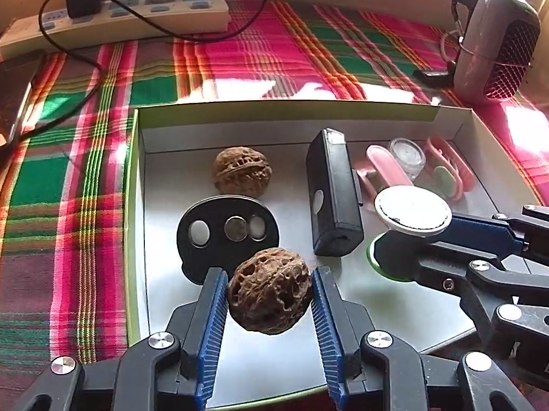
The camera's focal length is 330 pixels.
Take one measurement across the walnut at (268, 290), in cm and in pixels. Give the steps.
Actual size ≈ 3.0 cm
Edge pixels: (266, 249), (272, 335)
Apparent size = √((272 - 266)² + (335 - 249)²) = 86 px
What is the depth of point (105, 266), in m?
0.143
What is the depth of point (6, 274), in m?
0.128
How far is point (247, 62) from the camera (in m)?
0.275
